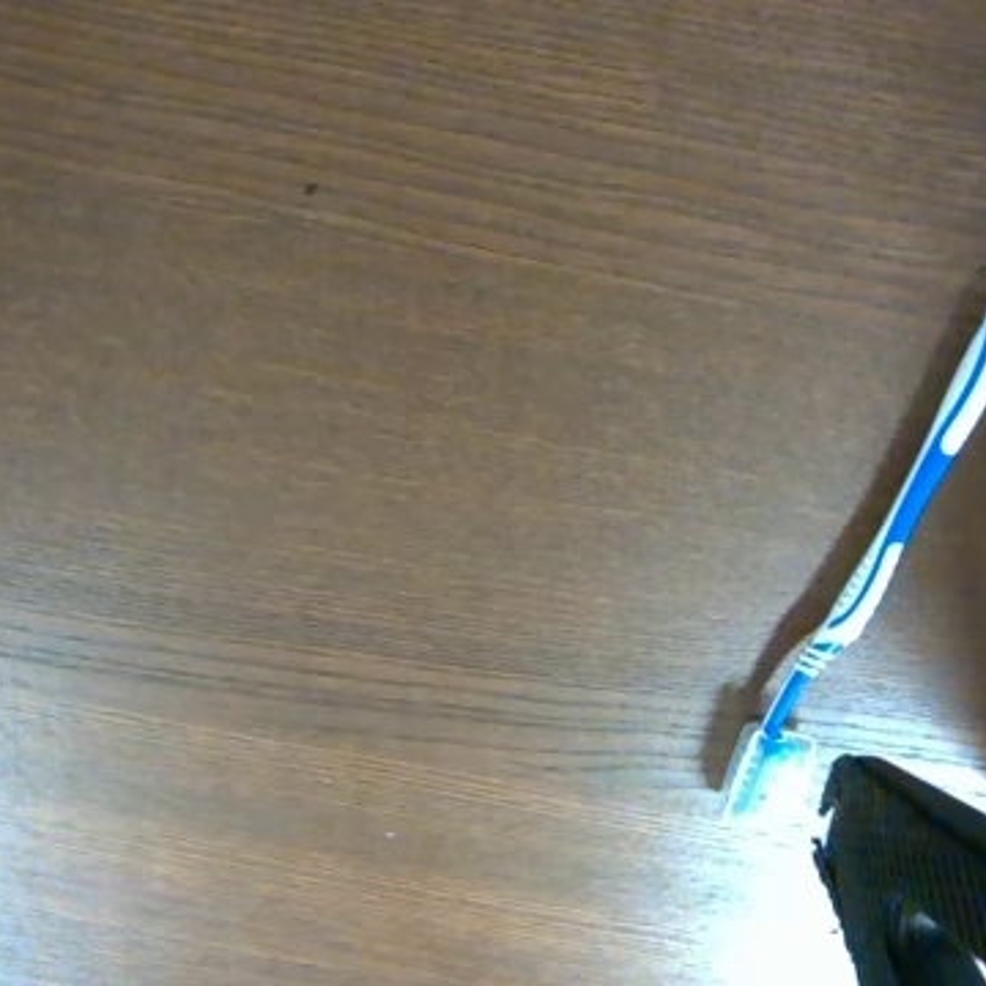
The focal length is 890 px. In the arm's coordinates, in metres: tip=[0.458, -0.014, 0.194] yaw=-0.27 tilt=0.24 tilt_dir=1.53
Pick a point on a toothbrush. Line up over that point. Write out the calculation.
Toothbrush: at (773, 765)
Spot straight below the gripper: (442, 464)
Error right in the picture ≈ 0.117 m
Error up in the picture ≈ -0.103 m
Picture right, in the arm's axes = (cos(yaw), sin(yaw)) = (cos(-0.27), sin(-0.27)) = (0.964, -0.267)
Picture up, in the arm's axes = (-sin(yaw), cos(yaw)) = (0.267, 0.964)
Move = error right × picture right + error up × picture up = 0.117 × (0.964, -0.267) + (-0.103) × (0.267, 0.964) = (0.085, -0.131) m
Goal = tip + move = (0.458, -0.014) + (0.085, -0.131) = (0.543, -0.145) m
Length of the move = √(0.085² + (-0.131)²) = 0.156 m
Lined up to begin with (within 0.02 m)? 0.156 ≥ 0.02, so no
